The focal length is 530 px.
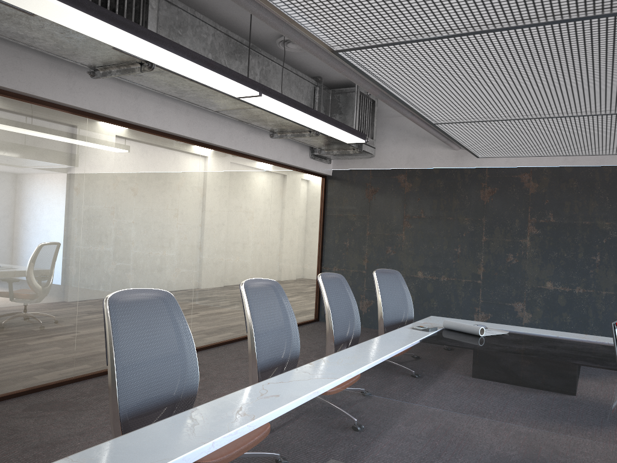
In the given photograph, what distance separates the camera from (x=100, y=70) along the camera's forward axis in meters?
4.25

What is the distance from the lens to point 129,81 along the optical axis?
4.58 metres

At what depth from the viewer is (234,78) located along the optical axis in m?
3.66

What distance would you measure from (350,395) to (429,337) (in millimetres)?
1661

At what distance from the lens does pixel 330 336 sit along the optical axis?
374 cm

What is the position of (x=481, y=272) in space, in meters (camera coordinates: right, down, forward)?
(2.49, 0.59, 7.70)

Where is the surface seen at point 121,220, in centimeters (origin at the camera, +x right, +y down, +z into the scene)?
(-183, -10, 523)

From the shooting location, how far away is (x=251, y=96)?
13.0 feet

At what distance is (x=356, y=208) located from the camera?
28.5 feet

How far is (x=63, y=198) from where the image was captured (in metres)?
4.66

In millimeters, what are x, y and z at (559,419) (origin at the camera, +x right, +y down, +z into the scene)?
(1023, 767, 2177)

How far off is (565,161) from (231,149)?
14.7 ft

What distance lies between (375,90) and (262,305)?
8.91 feet

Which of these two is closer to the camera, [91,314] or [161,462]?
[161,462]

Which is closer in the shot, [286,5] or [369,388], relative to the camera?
[286,5]

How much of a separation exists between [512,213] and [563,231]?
0.69 m

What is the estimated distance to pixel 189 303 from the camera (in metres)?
6.14

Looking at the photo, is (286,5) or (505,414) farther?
(505,414)

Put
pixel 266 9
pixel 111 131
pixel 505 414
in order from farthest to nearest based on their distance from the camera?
pixel 111 131 > pixel 266 9 > pixel 505 414

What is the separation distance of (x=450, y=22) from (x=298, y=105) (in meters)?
2.43

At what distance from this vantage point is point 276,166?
7641mm

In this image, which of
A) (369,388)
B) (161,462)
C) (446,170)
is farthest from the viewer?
(446,170)

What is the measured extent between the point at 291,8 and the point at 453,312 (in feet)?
21.5
